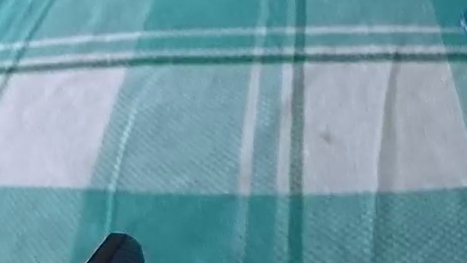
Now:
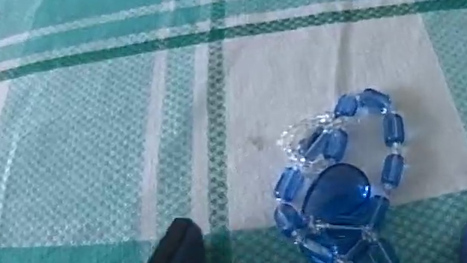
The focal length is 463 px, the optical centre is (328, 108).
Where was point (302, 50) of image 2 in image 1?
[362, 78]
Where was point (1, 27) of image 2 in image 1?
[114, 24]
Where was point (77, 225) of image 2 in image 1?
[187, 180]
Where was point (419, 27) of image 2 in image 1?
[447, 72]
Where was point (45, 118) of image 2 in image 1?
[160, 100]
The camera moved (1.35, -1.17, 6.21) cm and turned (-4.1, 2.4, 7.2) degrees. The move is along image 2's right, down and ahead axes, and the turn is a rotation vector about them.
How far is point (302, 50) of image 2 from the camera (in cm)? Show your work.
Same point in image 1: (362, 78)
Lens distortion: small
Corrected for the turn = (362, 78) rotated by (4.1, -2.4, -7.2) degrees = (337, 42)
Disparity in x = 337 - 302 = 35 px
Pixels from centre = 337 - 328 = 9 px
Depth = (focal length * move right - pixels from centre * move ahead) / disparity = (463 * 1.35 - 9 * 6.21) / 35 = (625.05 - 55.89) / 35 = 569.16 / 35 = 16.3 cm
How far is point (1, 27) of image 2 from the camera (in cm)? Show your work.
Same point in image 1: (114, 24)
Lens distortion: too large to triangulate
Depth by eye ~ 17.9 cm
